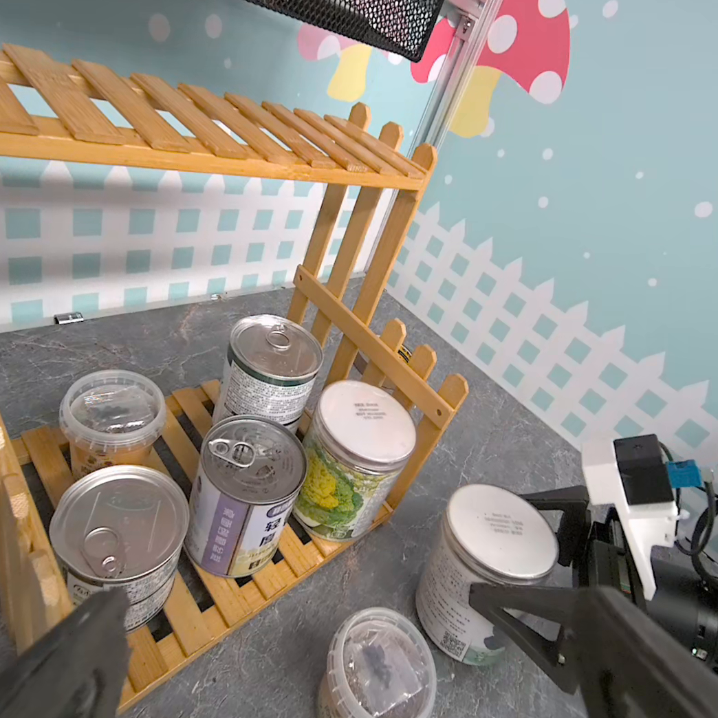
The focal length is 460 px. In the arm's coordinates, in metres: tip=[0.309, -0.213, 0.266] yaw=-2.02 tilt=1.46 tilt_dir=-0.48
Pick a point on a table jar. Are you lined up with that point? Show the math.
Table jar: pixel (492, 551)
Where the gripper would land if lowered vertically: below the image
Error right in the image ≈ 0.161 m
Error up in the image ≈ 0.153 m
Image right, in the arm's axes = (cos(yaw), sin(yaw)) = (cos(-2.02), sin(-2.02)) = (-0.434, -0.901)
Image up, in the arm's axes = (-sin(yaw), cos(yaw)) = (0.901, -0.434)
Move = error right × image right + error up × image up = 0.161 × (-0.434, -0.901) + 0.153 × (0.901, -0.434) = (0.068, -0.211) m
Target = tip + move = (0.309, -0.213) + (0.068, -0.211) = (0.377, -0.424) m
Distance to move = √(0.068² + (-0.211)²) = 0.222 m
Lined up (within 0.02 m)? 0.222 ≥ 0.02, so no
